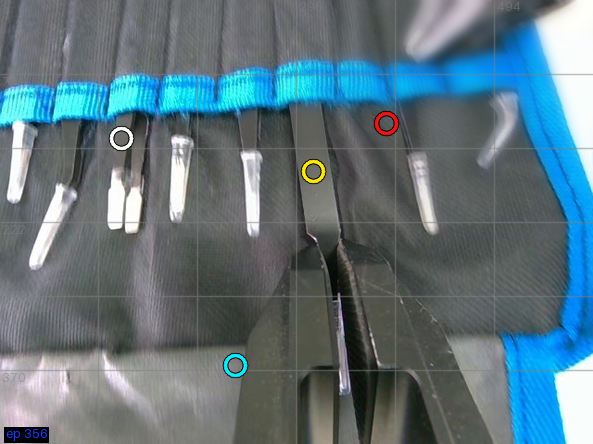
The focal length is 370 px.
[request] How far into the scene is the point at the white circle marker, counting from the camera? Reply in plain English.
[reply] Roughly 10.9 cm.
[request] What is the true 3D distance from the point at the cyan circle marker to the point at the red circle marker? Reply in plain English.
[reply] Just about 8.4 cm.
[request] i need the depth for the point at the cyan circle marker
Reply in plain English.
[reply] Its depth is about 9.8 cm.
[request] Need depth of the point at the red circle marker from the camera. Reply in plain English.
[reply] 11.4 cm, roughly.
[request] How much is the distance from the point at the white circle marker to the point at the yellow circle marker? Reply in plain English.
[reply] It comes to 5.9 cm.
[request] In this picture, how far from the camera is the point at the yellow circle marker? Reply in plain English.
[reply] Roughly 10.5 cm from the viewpoint.
